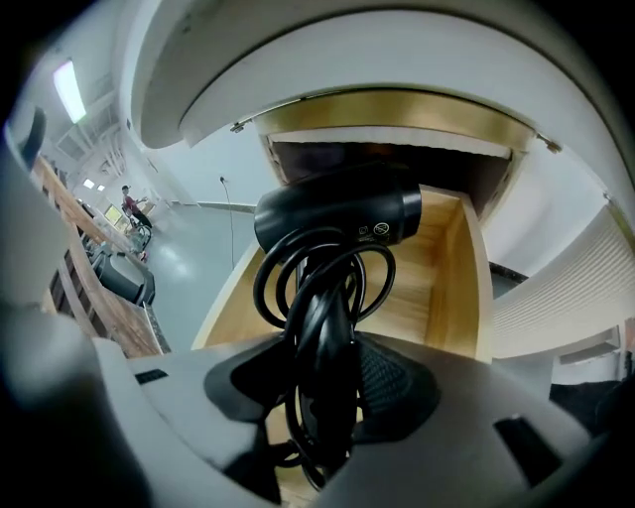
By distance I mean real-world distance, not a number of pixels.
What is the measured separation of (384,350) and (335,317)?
3.4cm

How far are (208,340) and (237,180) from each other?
131.0cm

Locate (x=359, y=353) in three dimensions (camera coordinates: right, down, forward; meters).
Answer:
(0.026, 0.061, 0.082)

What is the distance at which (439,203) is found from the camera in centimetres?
14.7

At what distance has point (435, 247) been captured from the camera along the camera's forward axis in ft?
0.618

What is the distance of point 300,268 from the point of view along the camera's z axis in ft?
0.327

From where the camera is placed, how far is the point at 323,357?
3.12 inches

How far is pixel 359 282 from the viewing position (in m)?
0.109

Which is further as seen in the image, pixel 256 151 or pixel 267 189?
pixel 267 189

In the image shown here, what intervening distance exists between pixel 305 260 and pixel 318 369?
0.069 m

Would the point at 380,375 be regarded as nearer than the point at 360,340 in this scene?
Yes

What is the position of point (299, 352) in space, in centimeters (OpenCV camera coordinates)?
(-1.2, 6.0, 8.3)

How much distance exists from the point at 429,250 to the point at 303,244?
204 mm

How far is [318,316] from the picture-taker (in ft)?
0.276

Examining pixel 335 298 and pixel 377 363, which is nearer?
pixel 377 363

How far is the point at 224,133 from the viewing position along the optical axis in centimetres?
70.8

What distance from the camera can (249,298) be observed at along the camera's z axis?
15.4 cm
